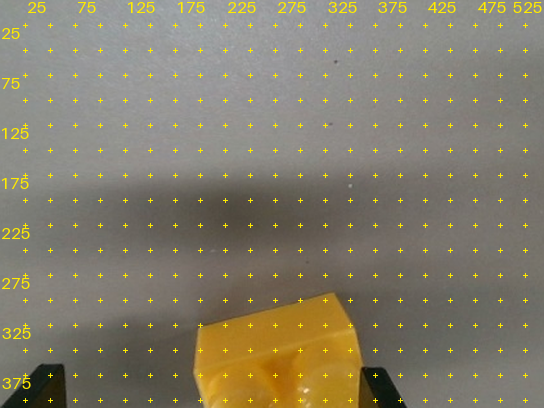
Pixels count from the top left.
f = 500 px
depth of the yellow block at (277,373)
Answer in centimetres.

18.7 cm

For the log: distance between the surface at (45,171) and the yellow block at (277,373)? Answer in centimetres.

12.3 cm

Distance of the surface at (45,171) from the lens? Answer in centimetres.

20.1 cm

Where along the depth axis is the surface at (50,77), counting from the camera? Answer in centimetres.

19.4 cm

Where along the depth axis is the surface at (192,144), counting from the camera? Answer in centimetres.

20.5 cm

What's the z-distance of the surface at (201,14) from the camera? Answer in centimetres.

19.5 cm

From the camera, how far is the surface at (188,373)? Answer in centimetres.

22.4 cm

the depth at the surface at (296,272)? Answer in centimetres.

22.0 cm

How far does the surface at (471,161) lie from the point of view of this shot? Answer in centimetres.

21.9 cm

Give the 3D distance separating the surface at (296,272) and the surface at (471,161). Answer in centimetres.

8.9 cm

